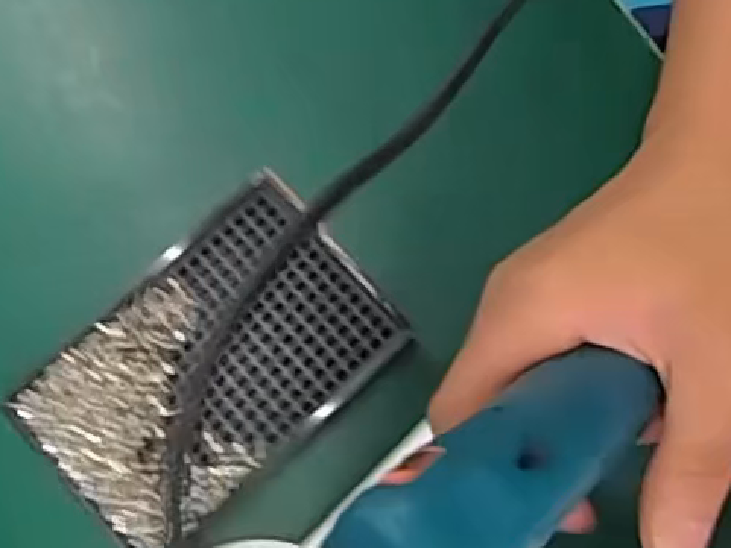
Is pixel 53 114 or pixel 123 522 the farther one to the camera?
pixel 53 114

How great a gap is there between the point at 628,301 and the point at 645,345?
1.3 cm

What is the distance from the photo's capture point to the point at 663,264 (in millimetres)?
256

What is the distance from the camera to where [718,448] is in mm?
244

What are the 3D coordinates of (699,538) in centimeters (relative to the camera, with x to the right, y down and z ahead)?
(8.7, 6.9, 24.3)

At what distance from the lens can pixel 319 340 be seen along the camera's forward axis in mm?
355

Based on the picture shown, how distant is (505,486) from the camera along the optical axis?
0.20 m

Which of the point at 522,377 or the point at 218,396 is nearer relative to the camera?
the point at 522,377

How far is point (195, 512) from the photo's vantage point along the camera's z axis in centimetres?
33.8

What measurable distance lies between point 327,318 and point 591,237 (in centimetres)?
12.8

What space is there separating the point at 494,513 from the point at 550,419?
3.6 cm

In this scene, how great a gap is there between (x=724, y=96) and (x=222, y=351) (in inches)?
7.72

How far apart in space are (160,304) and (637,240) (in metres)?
0.18

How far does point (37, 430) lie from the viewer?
338mm

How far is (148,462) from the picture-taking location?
341 millimetres

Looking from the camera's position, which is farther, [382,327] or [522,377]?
[382,327]

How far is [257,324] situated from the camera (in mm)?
356

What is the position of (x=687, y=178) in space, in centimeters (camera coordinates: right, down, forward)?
(9.1, -2.7, 26.6)

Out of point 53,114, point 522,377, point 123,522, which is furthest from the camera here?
point 53,114

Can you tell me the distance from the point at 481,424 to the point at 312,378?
0.460ft

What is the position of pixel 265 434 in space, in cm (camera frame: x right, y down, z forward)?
(-3.8, 6.1, 34.4)

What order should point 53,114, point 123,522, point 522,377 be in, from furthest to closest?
point 53,114
point 123,522
point 522,377

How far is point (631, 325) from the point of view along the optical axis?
0.26 m
